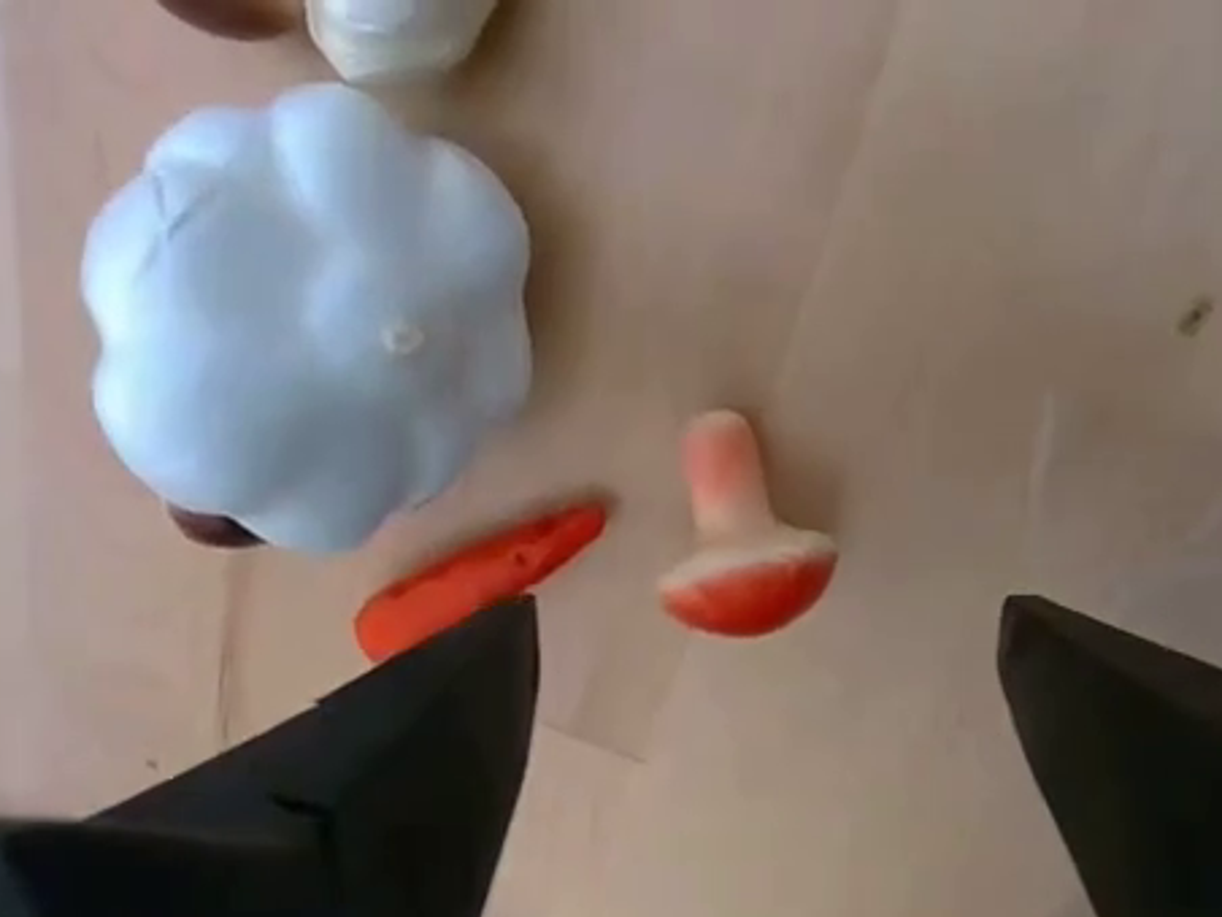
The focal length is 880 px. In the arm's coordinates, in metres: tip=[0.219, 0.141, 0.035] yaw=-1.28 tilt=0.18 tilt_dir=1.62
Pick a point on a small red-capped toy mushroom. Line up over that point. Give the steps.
Small red-capped toy mushroom: at (755, 572)
Spot straight below the gripper: (794, 574)
Offset right in the picture ≈ -0.006 m
Offset up in the picture ≈ 0.001 m
Picture right, in the arm's axes = (cos(yaw), sin(yaw)) = (cos(-1.28), sin(-1.28)) = (0.287, -0.958)
Picture up, in the arm's axes = (-sin(yaw), cos(yaw)) = (0.958, 0.287)
Move = offset right × picture right + offset up × picture up = -0.006 × (0.287, -0.958) + 0.001 × (0.958, 0.287) = (-0.001, 0.006) m
New position = tip + move = (0.219, 0.141) + (-0.001, 0.006) = (0.218, 0.147) m
Length of the move = √((-0.001)² + 0.006²) = 0.006 m
Lined up before moving (within 0.02 m)? 0.006 < 0.02, so yes
